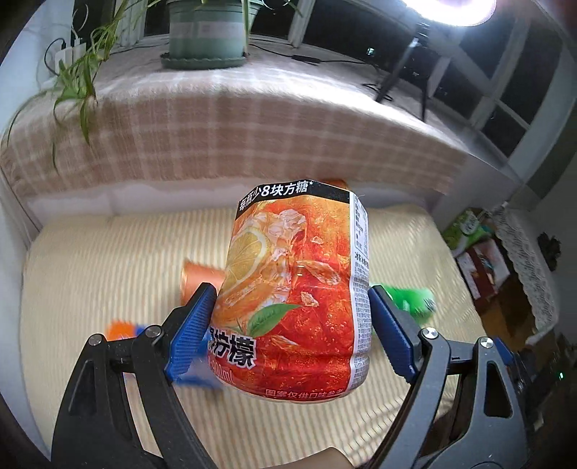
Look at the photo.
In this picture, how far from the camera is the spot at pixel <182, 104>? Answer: 0.205 meters
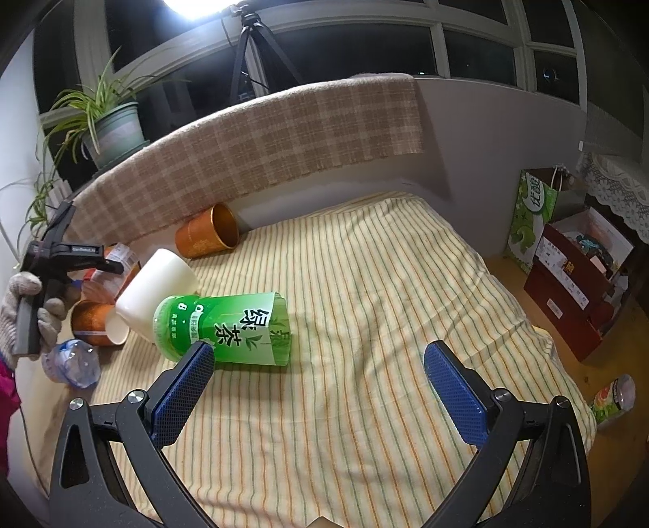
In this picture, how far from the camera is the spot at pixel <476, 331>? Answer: 0.176 meters
